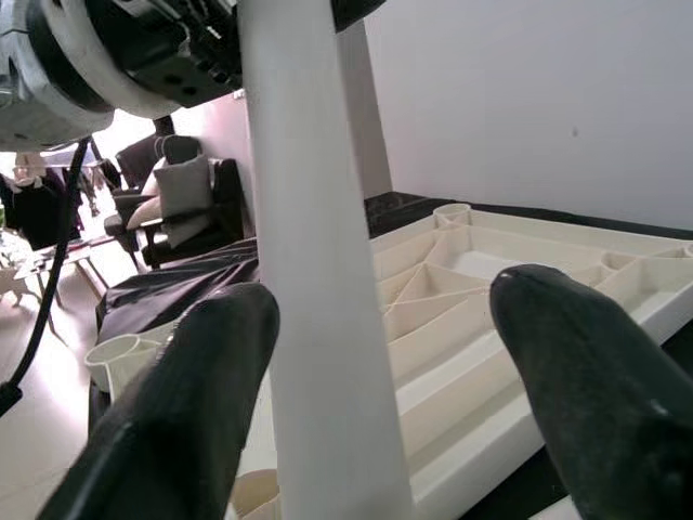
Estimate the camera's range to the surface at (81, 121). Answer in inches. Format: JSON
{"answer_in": 8}
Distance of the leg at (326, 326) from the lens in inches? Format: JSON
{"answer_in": 5}
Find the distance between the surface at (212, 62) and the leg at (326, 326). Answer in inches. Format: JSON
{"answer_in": 4}
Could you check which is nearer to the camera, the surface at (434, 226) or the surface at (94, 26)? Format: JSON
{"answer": "surface at (94, 26)"}
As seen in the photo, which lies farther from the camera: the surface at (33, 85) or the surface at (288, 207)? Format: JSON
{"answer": "surface at (33, 85)"}
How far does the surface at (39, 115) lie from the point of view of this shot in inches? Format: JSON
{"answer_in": 8}
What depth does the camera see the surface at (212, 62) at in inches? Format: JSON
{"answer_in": 7}
